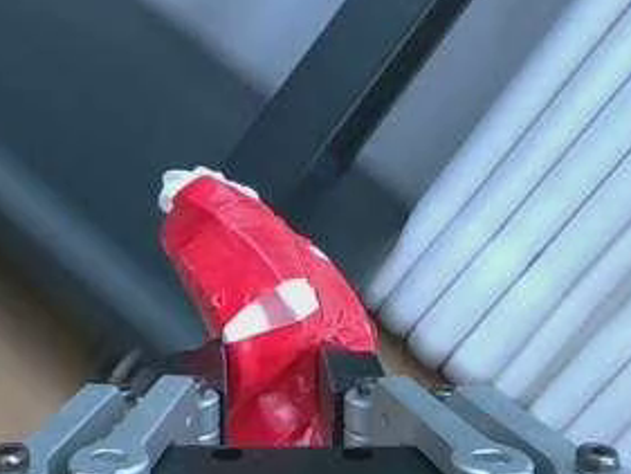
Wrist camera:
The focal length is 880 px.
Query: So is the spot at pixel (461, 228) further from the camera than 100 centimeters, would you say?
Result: No
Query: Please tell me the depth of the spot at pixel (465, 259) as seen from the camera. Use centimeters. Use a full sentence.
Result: The z-distance from the camera to the spot at pixel (465, 259) is 64.2 centimeters.
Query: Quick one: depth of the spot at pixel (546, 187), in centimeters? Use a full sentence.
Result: Seen from the camera, the spot at pixel (546, 187) lies at a depth of 61.9 centimeters.
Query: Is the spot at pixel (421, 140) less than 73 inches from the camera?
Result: Yes
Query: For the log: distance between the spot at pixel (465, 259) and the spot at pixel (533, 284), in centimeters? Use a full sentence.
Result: Taking depth into account, the spot at pixel (465, 259) and the spot at pixel (533, 284) are 4.9 centimeters apart.
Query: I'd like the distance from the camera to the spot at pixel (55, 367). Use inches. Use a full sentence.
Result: The spot at pixel (55, 367) lies at roughly 17.6 inches from the camera.
